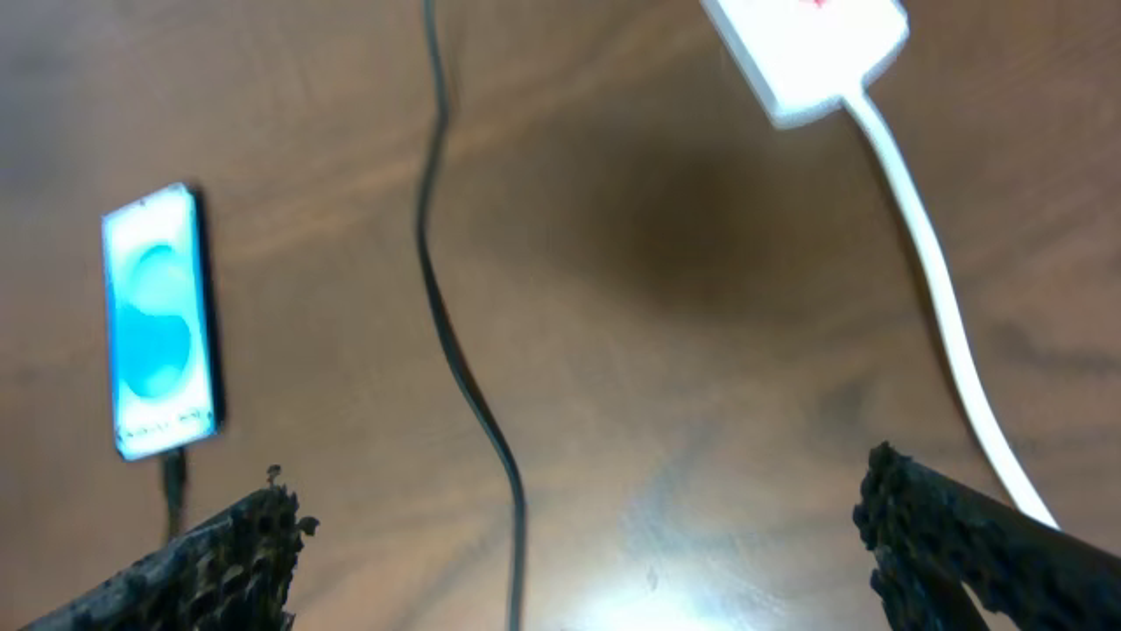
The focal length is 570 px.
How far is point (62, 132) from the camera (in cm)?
40.0
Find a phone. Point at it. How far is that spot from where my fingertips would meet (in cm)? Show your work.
Where the fingertips would meet: at (554, 522), depth ≈ 9.5 cm
Phone: at (158, 295), depth ≈ 34.1 cm
Forward = object depth - fingertip depth = 34.1 - 9.5 = 24.6 cm
Right of the fingertips ≈ -24.0 cm
Down from the fingertips ≈ -4.6 cm
Straight-line distance = √(forward² + right² + down²) = √(24.6² + (-24.0)² + (-4.6)²) = 34.7 cm
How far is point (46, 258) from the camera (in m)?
0.38
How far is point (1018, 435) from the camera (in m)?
0.22
